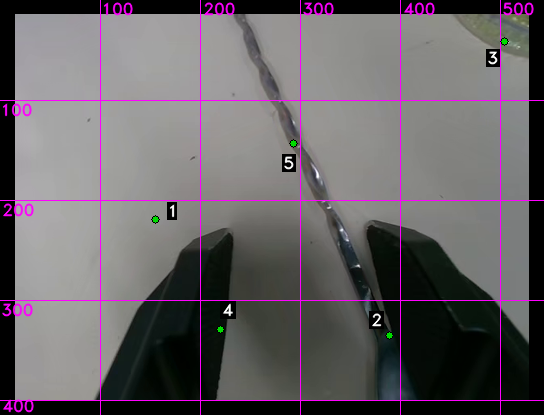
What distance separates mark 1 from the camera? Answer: 11.2 centimetres
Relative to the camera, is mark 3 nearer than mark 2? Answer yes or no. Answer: no
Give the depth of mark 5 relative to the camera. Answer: 11.7 centimetres
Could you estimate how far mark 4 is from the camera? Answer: 7.4 centimetres
